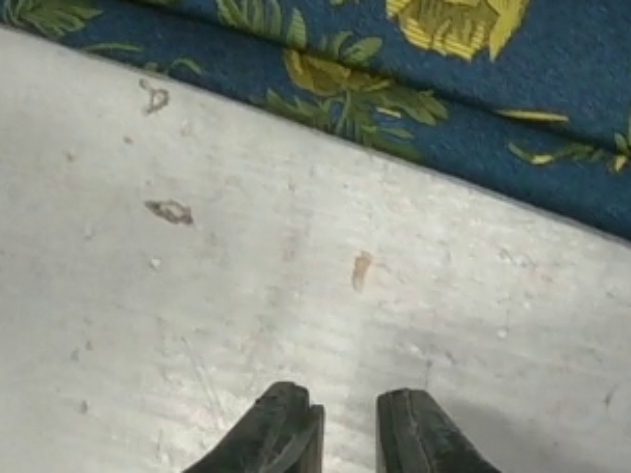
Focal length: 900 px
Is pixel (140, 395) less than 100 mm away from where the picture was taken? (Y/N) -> N
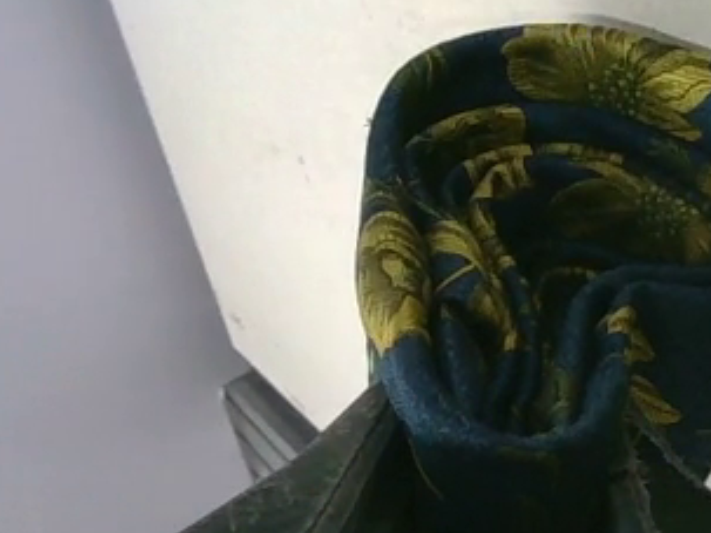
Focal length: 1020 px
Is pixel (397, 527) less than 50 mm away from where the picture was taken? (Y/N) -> N
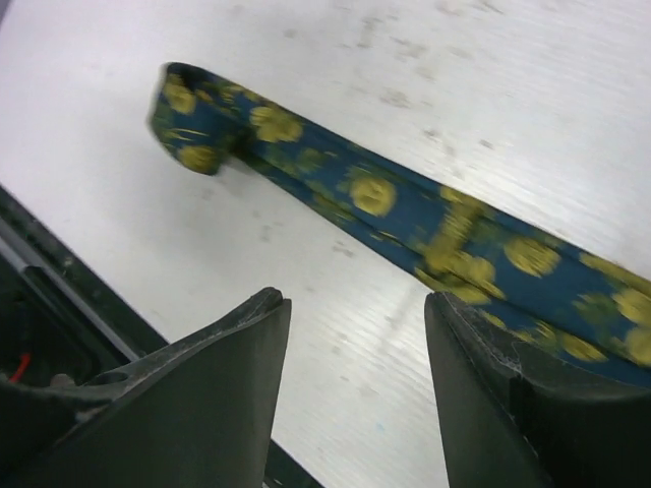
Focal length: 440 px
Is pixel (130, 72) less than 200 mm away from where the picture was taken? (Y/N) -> N
